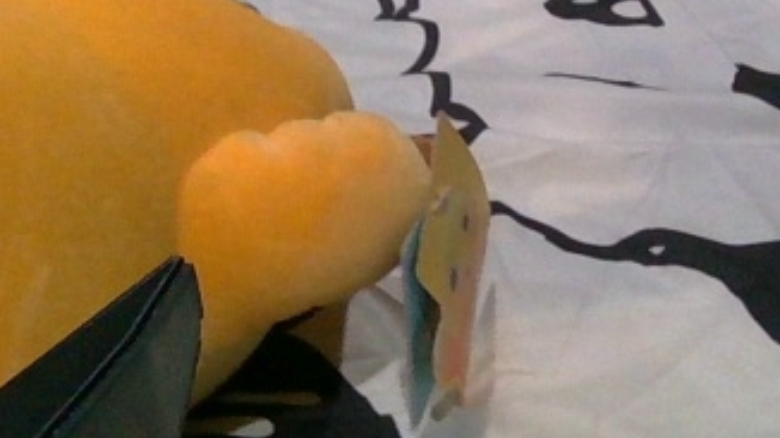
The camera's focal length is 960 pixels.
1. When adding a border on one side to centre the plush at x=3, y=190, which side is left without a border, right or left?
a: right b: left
a
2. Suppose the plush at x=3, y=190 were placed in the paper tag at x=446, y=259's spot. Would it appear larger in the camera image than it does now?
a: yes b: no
b
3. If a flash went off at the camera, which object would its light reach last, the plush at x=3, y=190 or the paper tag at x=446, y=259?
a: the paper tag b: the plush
a
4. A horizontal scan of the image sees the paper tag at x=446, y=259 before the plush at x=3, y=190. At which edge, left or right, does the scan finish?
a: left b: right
a
